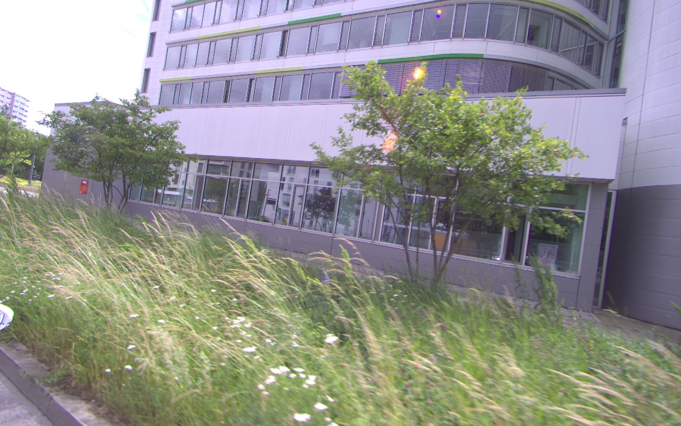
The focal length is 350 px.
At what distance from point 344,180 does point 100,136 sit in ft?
22.2

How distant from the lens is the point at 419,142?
5222mm

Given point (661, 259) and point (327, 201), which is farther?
point (327, 201)

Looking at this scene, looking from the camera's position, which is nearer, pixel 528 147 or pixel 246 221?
pixel 528 147

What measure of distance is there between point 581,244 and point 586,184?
5.49ft

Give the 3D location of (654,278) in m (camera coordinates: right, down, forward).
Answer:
(8.71, 1.51, 9.74)

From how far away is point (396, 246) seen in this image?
12.5 metres

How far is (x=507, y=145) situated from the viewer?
4.24m

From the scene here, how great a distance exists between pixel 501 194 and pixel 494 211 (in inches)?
78.2

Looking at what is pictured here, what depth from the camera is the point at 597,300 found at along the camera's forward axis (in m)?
11.7

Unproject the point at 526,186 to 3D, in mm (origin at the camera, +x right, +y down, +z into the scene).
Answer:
(2645, -491, 5018)

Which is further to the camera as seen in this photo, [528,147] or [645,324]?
[645,324]

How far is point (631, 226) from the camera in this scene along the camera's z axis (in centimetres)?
1052

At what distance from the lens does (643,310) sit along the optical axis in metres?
9.87

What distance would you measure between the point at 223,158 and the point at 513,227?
1405 cm

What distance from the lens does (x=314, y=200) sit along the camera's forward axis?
1766cm

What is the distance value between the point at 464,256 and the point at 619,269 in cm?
457

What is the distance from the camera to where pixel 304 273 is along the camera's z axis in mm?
5507

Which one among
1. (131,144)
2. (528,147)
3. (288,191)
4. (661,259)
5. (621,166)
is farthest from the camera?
(288,191)

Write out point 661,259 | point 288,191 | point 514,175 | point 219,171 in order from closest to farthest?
point 514,175, point 661,259, point 288,191, point 219,171

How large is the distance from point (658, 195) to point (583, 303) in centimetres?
360

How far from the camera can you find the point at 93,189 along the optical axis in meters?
19.1

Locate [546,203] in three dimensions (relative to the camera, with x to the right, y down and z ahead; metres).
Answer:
(2.96, -0.27, 5.07)
